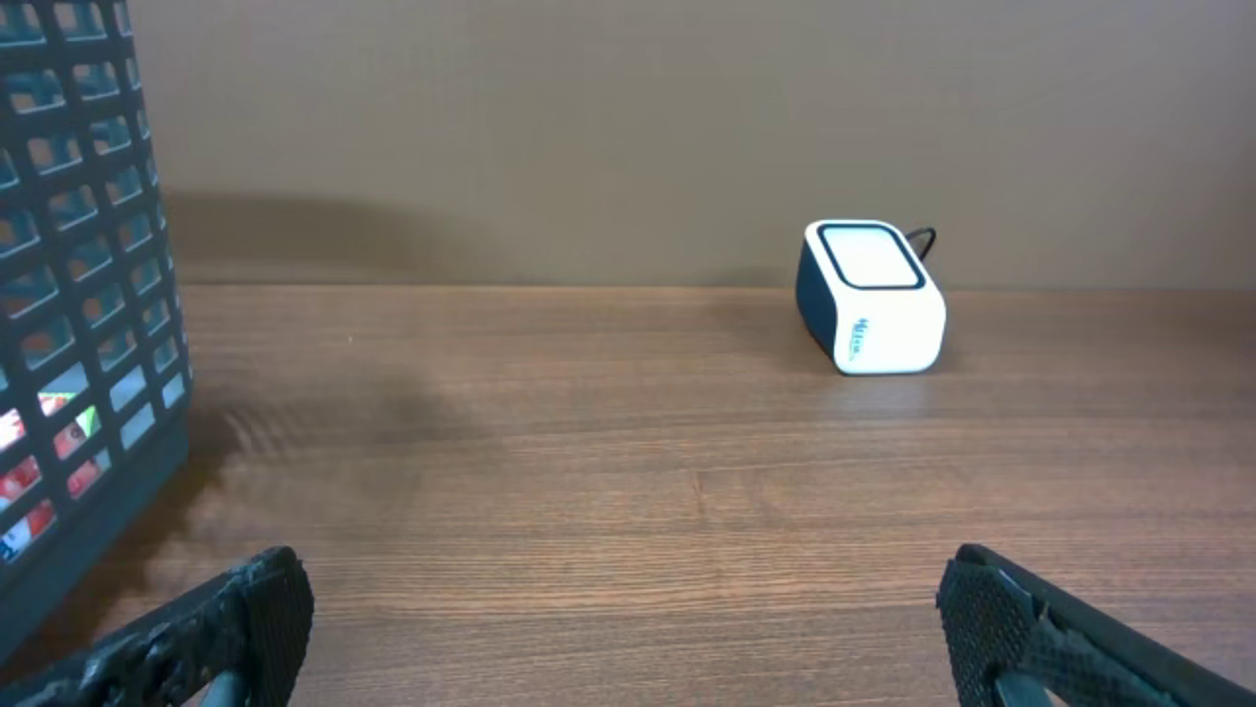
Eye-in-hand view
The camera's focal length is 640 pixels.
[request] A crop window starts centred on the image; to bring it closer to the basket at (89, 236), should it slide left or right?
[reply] Left.
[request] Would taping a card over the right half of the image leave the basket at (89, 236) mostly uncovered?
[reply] Yes.
